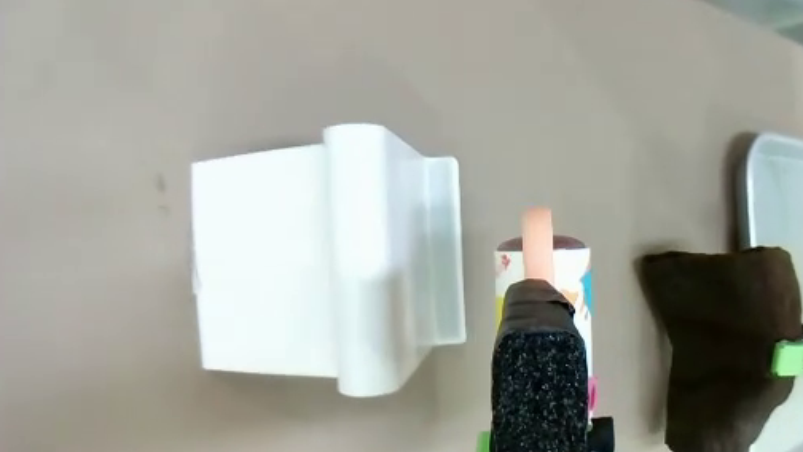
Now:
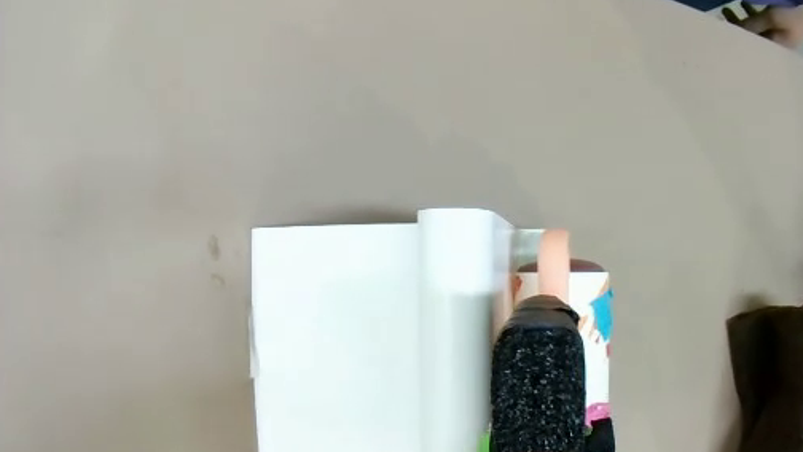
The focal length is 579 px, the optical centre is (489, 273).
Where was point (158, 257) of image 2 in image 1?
[110, 194]
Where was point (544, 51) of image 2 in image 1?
[445, 2]
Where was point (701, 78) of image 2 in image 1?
[597, 22]
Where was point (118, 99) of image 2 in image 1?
[74, 61]
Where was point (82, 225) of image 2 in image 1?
[44, 171]
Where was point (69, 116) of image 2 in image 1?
[32, 79]
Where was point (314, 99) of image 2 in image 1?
[241, 52]
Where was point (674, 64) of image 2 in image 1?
[570, 10]
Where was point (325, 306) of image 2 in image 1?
[254, 224]
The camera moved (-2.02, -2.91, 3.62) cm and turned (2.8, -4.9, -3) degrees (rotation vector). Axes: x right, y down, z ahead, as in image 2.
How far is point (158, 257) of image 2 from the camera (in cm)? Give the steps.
Same point in image 1: (110, 194)
Lens distortion: too large to triangulate
Depth by eye ≈ 22.3 cm
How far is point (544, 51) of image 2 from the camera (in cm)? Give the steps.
Same point in image 1: (445, 2)
Lens distortion: too large to triangulate
Depth by eye ≈ 30.2 cm
